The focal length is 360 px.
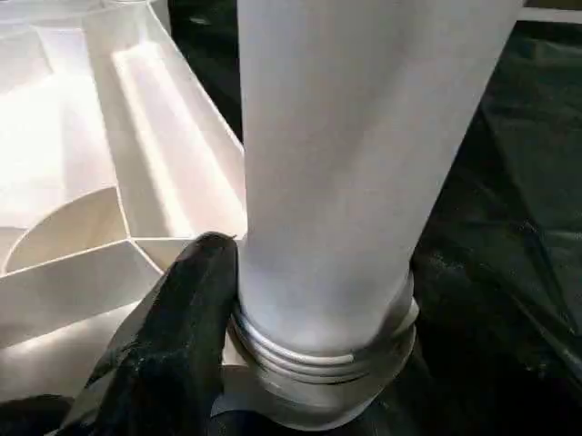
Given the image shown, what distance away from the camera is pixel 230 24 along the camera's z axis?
1.245 feet

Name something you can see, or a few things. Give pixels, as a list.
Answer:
- corner socket (314, 403)

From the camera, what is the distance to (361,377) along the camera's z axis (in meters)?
0.08

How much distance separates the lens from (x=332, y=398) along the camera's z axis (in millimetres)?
84

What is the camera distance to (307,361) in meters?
0.08

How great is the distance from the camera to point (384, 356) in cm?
8.4

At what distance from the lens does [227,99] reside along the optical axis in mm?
274
